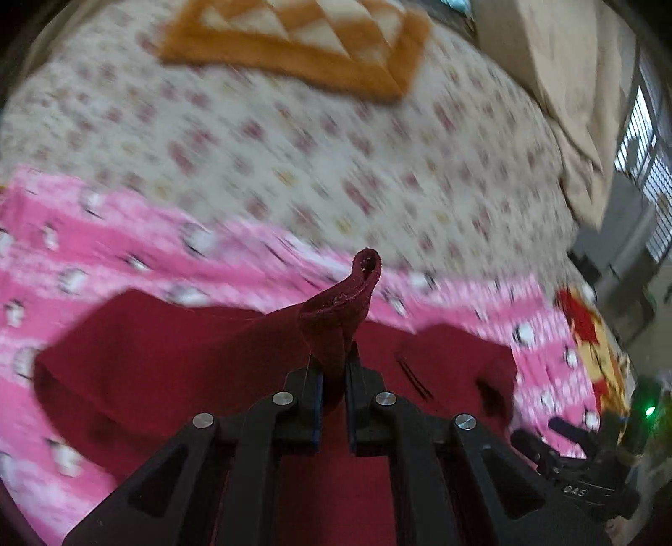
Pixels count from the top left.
Q1. What depth would a depth sensor at the camera report for pixel [486, 155]? Answer in a sentence.
A1. Relative to the camera, pixel [486, 155] sits at a depth of 37.9 cm.

Q2. Which object, pixel [200, 287] or pixel [347, 377], has more distance to the camera? Answer in a sentence.
A2. Of pixel [200, 287] and pixel [347, 377], the camera is farther from pixel [200, 287].

Q3. How much distance lies between pixel [468, 439] and pixel [429, 395], point to point? Answer in a sentence.
A3. A string stretched from pixel [468, 439] to pixel [429, 395] would measure 20.7 cm.

Q4. what is distance of pixel [429, 395] to the camera
Answer in a sentence.
A4. From where the picture was taken, pixel [429, 395] is about 24.0 cm away.

Q5. does pixel [150, 253] exceed 10 cm in distance from the camera
A5. yes

Q6. Which is the more distant of pixel [468, 439] and pixel [430, 401]? Answer in a sentence.
A6. Seen from the camera, of pixel [468, 439] and pixel [430, 401] the further one is pixel [430, 401].

Q7. Estimate, in the real 3D scene, the distance from pixel [430, 401] to pixel [486, 155]. Answer in a sentence.
A7. A straight line from pixel [430, 401] to pixel [486, 155] would be 42.7 cm long.

